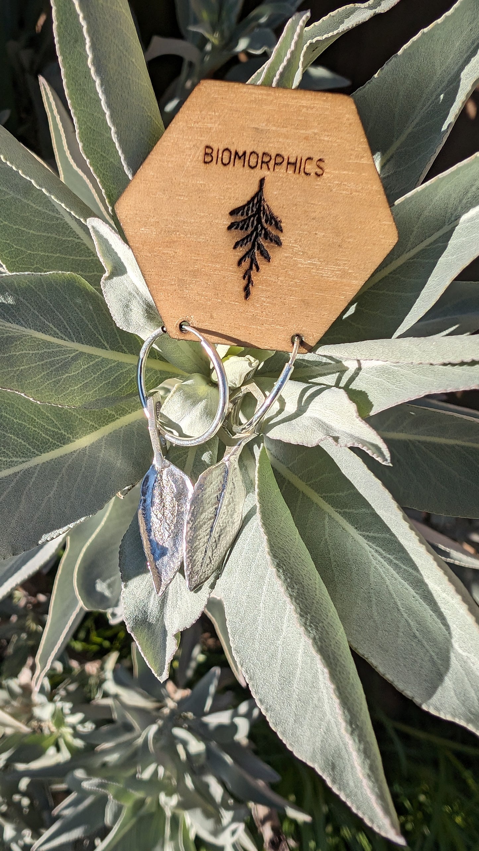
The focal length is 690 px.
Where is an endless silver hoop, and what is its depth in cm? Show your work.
Pixel: (221, 386)
Endpoints: (163, 326), (208, 439)
Size in pixels = sqrt((208 - 163)^2 + (439 - 326)^2) = 122 px
Actual size: about 2.2 cm
Distance = focal length * actual size / size in pixels = 690 * 2.2 / 122 = 12.4 cm
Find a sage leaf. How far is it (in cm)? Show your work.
Pixel: (300, 652)
Endpoints: (245, 451), (399, 842)
Size in pixels = sqrt((399 - 245)^2 + (842 - 451)^2) = 420 px
Actual size: about 7.1 cm
Distance = focal length * actual size / size in pixels = 690 * 7.1 / 420 = 11.7 cm
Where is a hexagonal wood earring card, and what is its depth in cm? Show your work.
Pixel: (257, 215)
Endpoints: (182, 338), (326, 93)
Size in pixels = sqrt((326 - 182)^2 + (338 - 93)^2) = 284 px
Actual size: about 4.6 cm
Distance = focal length * actual size / size in pixels = 690 * 4.6 / 284 = 11.2 cm
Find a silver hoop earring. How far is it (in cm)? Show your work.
Pixel: (167, 475)
Endpoints: (157, 592), (185, 324)
Size in pixels = sqrt((185 - 157)^2 + (592 - 324)^2) = 269 px
Actual size: about 5.0 cm
Distance = focal length * actual size / size in pixels = 690 * 5.0 / 269 = 12.8 cm
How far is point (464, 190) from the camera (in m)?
0.119
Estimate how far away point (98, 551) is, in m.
0.173
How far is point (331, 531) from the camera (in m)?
0.140
